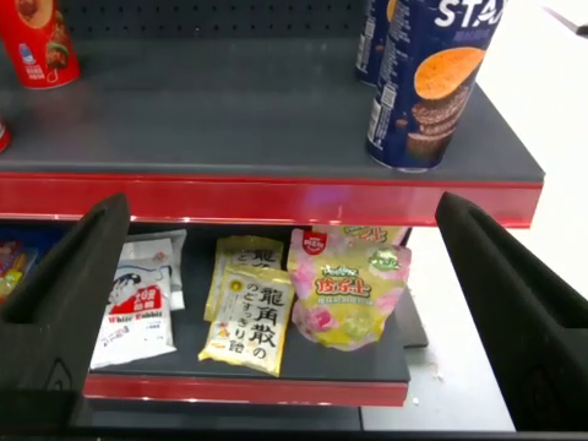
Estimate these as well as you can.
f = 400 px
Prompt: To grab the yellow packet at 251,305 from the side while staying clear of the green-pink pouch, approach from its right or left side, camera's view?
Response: Left

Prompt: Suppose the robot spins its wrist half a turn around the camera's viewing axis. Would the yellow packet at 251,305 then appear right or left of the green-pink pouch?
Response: Right

